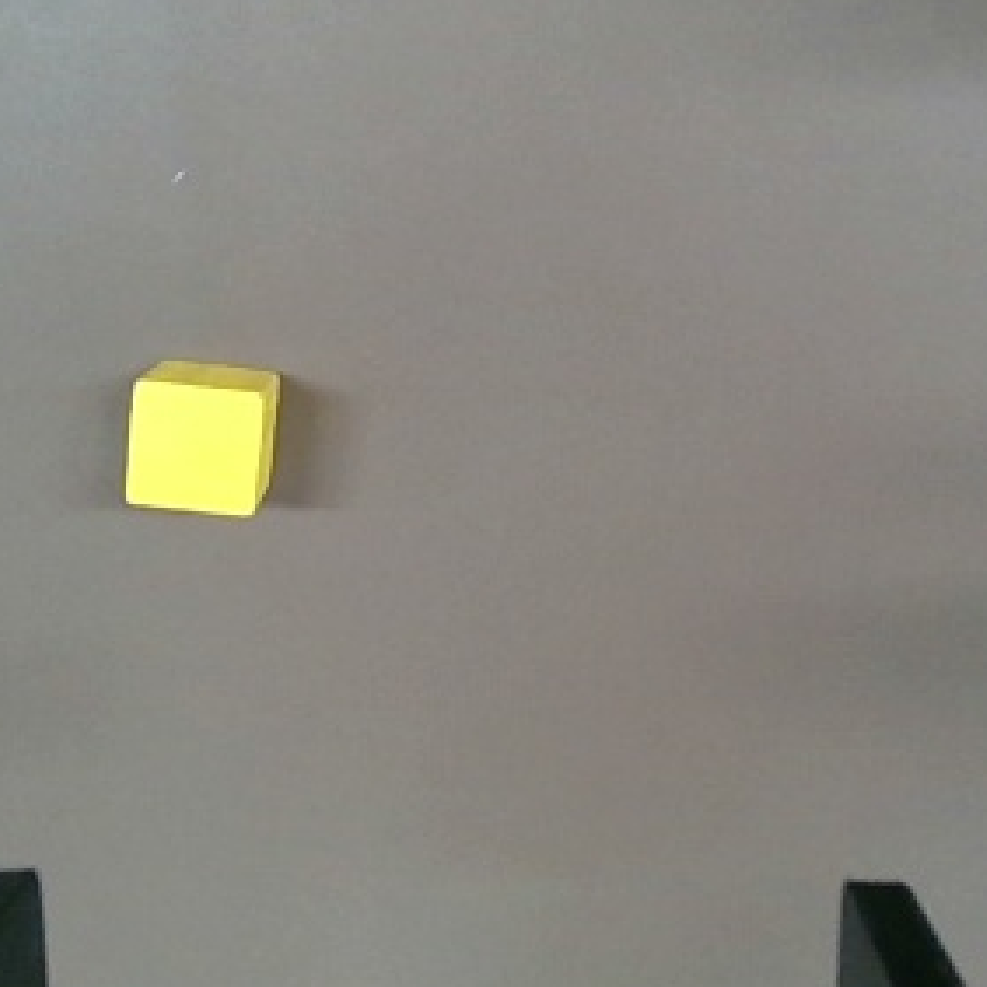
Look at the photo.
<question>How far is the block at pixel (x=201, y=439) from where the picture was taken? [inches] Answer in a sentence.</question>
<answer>The z-distance from the camera to the block at pixel (x=201, y=439) is 20.4 inches.</answer>
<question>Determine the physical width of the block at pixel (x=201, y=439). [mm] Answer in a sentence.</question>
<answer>A grasp on the block at pixel (x=201, y=439) requires a jaw opening of about 55 millimeters.</answer>
